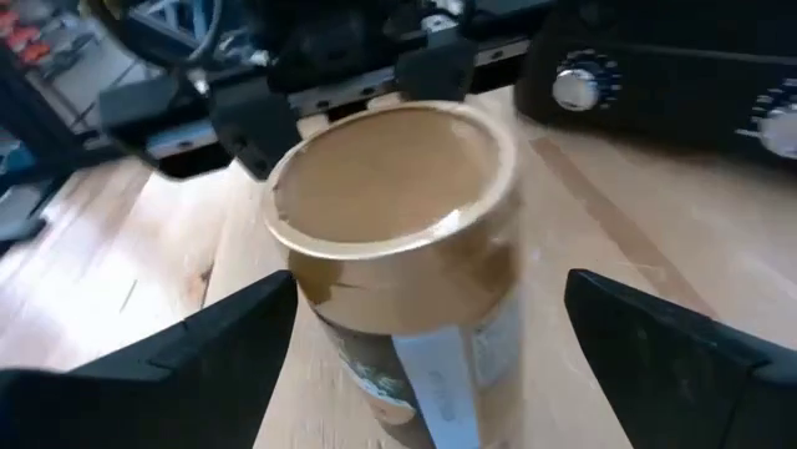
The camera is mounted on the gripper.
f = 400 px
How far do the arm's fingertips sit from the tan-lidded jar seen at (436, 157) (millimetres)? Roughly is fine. approximately 36mm
